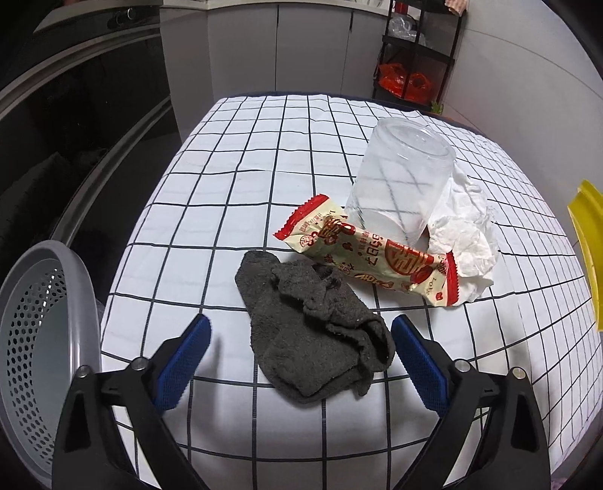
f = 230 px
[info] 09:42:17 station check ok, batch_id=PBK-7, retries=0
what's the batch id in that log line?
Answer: the batch id is PBK-7.
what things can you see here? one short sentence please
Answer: there's a dark grey rag, a red and cream wrapper, a clear plastic cup, a crumpled white tissue and a grey basket with holes.
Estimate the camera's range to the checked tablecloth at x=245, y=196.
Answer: 20.1 centimeters
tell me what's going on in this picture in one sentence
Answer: a gripper with blue pads is reaching towards a crumpled dark cloth on a table covered in a black and white grid, with a few other bits lying behind it.
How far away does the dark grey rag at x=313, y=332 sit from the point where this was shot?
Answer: 10.7 centimeters
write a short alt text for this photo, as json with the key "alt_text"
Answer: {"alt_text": "a gripper over a checked table with a dark cloth, a snack wrapper, a clear cup and a white tissue"}
